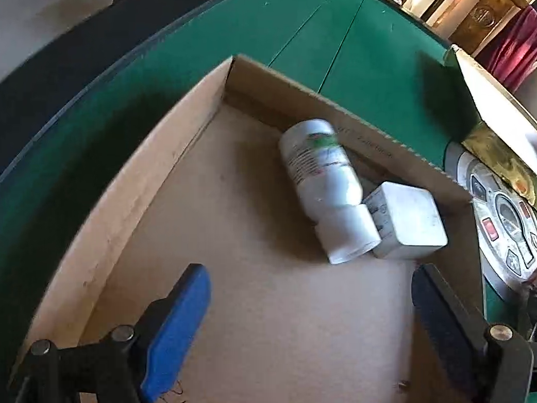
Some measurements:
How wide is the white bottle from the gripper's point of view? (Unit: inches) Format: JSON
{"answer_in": 1.3}

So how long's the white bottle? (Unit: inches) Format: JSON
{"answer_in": 3.3}

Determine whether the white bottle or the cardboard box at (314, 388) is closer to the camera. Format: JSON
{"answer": "cardboard box"}

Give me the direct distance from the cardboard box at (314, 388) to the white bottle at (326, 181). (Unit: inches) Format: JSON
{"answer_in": 4.2}

